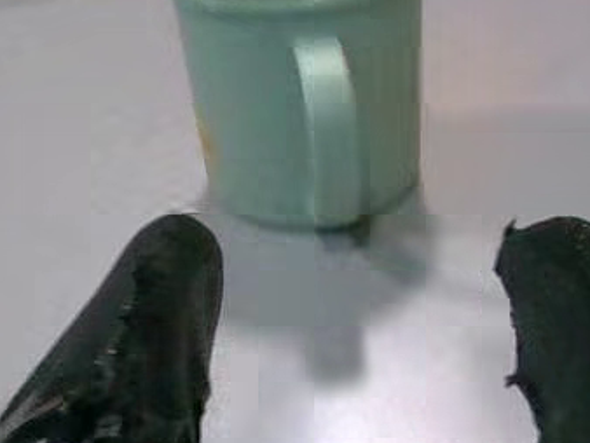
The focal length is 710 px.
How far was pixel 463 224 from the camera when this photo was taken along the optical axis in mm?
217

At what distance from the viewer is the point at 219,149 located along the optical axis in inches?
8.92

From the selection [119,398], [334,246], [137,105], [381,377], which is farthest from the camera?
[137,105]

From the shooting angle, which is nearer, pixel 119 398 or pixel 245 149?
pixel 119 398

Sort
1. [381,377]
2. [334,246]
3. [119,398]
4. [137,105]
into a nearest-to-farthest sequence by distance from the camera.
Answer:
[119,398], [381,377], [334,246], [137,105]

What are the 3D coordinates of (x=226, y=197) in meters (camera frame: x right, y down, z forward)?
(-0.023, -0.008, 0.236)

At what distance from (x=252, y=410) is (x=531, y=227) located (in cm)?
9.6

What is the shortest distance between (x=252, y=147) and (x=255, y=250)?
0.103 feet

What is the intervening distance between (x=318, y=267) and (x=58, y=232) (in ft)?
0.298

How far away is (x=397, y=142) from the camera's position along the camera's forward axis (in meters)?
0.225

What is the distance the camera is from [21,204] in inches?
10.00

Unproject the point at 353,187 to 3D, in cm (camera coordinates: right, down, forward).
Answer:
(1.7, -1.0, 20.4)

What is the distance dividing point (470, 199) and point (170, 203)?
0.100m

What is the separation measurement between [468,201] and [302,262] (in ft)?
0.191

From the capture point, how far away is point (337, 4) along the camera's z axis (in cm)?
18.6

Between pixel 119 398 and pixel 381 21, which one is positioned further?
pixel 381 21

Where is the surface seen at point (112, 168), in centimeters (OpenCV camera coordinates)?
(-6.8, -2.0, 26.8)

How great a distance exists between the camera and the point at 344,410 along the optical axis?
0.556 ft

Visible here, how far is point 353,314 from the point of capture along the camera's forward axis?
7.61 inches

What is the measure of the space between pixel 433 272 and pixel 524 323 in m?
0.117

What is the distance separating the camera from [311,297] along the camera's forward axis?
199 mm

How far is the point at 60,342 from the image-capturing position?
0.069 m

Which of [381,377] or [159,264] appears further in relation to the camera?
[381,377]
